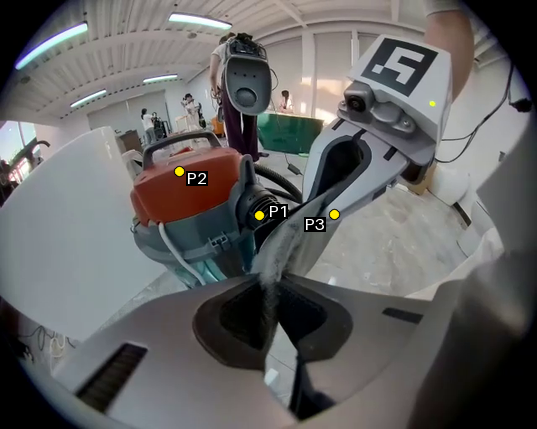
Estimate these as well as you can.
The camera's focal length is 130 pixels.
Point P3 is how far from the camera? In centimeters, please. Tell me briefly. 10.5 cm.
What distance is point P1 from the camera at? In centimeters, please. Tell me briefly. Its depth is about 15.0 cm.
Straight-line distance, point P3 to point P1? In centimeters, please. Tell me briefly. Best guess: 8.4 cm.
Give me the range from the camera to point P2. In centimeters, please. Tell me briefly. Roughly 12.8 cm.
